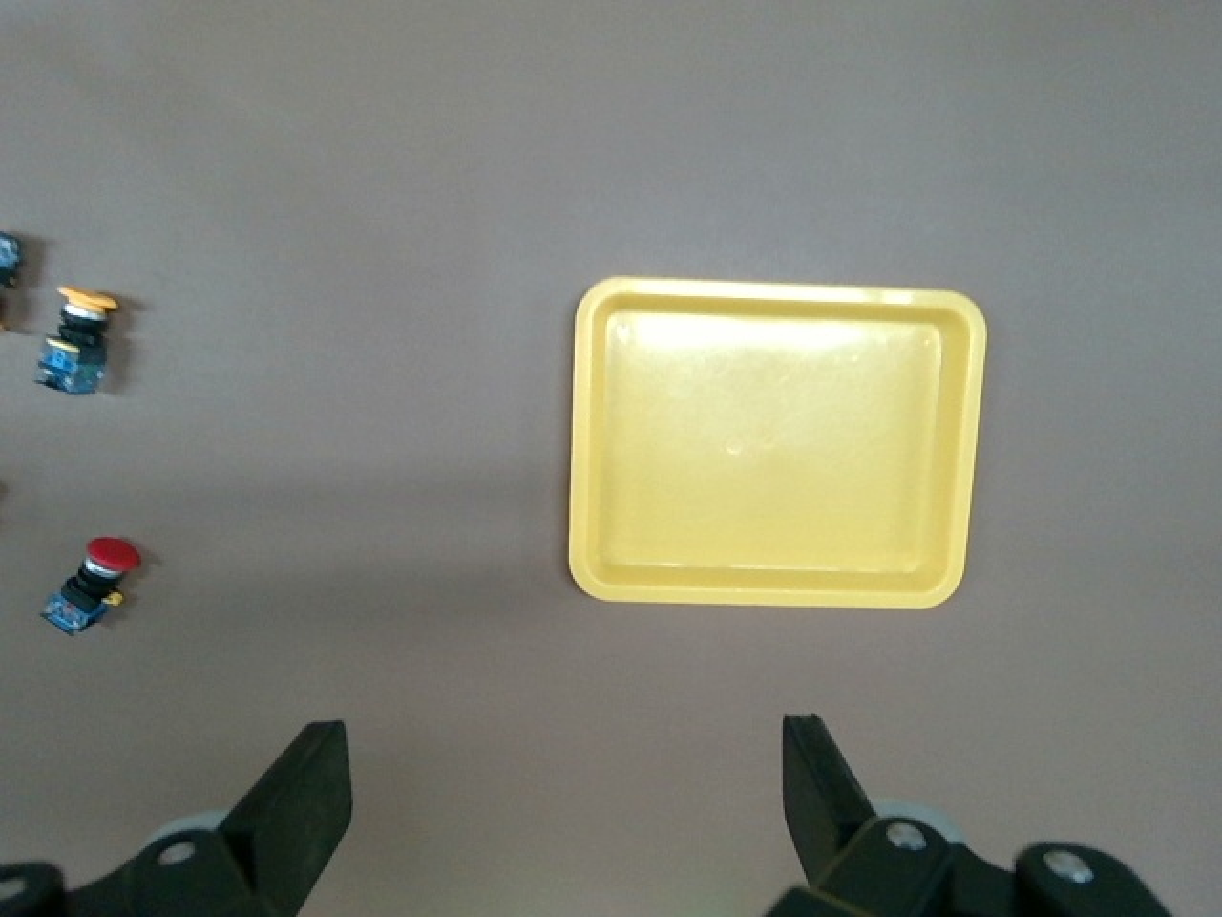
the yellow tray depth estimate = 62.7cm
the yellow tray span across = 32.8cm
